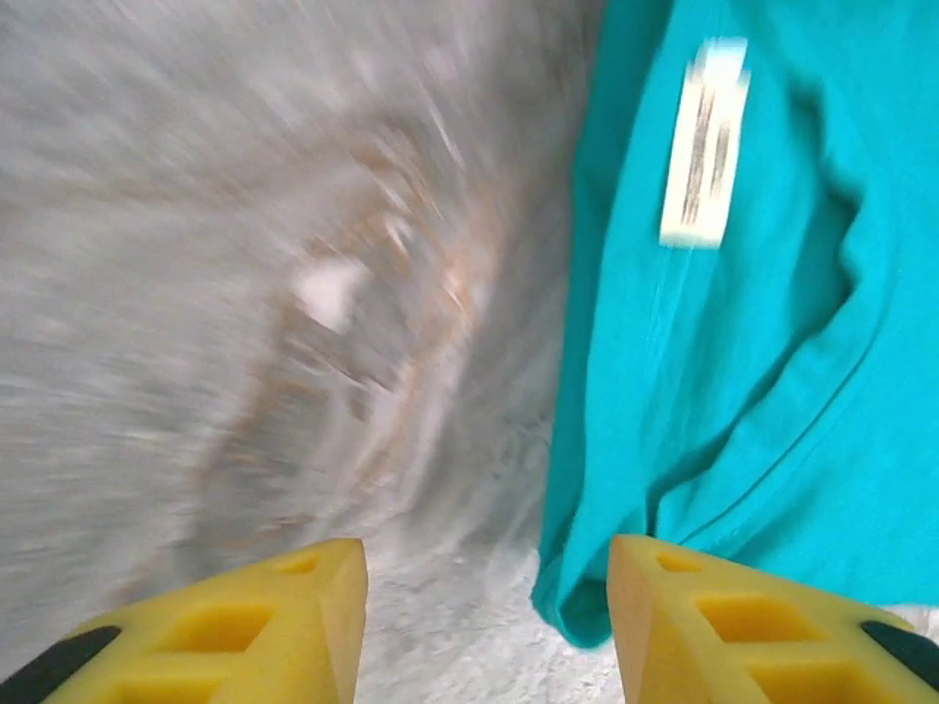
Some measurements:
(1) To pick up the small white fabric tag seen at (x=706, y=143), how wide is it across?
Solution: I'd put it at 0.016 m.
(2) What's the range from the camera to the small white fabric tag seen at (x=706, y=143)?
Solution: Roughly 0.139 m.
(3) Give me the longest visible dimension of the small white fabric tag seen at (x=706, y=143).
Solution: Estimated 0.050 m.
